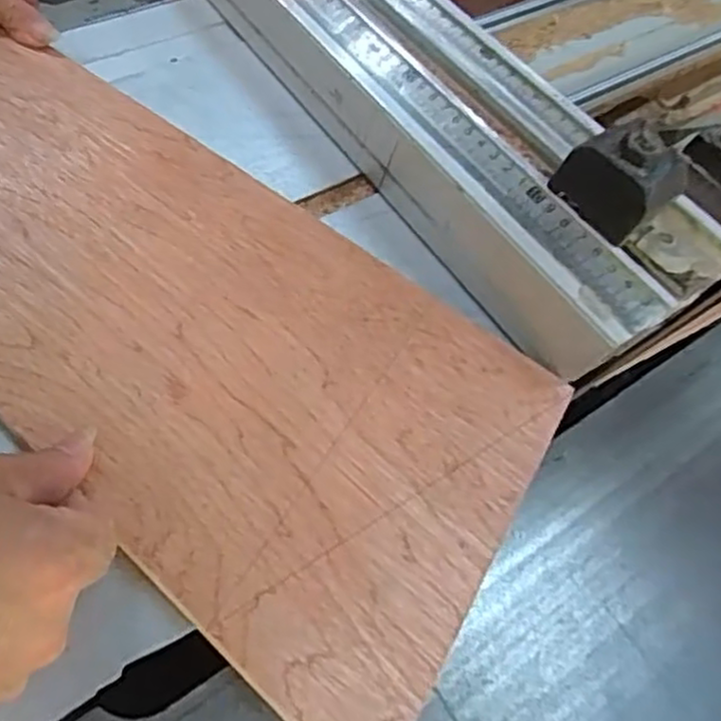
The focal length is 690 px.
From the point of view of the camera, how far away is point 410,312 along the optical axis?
15.39 inches

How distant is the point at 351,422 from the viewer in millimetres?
353

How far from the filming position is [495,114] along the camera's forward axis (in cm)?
41.0

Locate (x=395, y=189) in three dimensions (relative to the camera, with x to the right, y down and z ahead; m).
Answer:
(0.019, -0.106, 0.424)

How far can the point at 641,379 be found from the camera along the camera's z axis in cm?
42.8

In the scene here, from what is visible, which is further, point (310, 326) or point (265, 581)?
point (310, 326)

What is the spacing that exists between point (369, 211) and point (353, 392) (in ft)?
0.423

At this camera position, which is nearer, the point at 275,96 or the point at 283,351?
the point at 283,351

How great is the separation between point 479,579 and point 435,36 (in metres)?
0.303

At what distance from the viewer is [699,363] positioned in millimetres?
443

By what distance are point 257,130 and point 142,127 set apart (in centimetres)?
8.0

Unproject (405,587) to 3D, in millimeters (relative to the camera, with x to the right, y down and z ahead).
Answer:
(13, 90, 329)

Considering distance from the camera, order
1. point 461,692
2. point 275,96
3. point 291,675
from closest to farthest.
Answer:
1. point 291,675
2. point 461,692
3. point 275,96

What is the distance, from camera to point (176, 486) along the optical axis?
0.316m

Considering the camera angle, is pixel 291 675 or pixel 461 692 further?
pixel 461 692

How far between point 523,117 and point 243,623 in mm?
300

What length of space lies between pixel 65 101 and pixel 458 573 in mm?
336

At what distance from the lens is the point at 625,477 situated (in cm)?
39.8

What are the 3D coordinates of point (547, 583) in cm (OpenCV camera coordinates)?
(7.5, 9.1, 36.1)

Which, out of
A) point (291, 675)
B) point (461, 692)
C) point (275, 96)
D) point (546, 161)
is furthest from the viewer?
point (275, 96)

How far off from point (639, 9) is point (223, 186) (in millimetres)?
652

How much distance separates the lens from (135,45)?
44.5 centimetres

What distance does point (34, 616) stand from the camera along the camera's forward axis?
0.771 feet
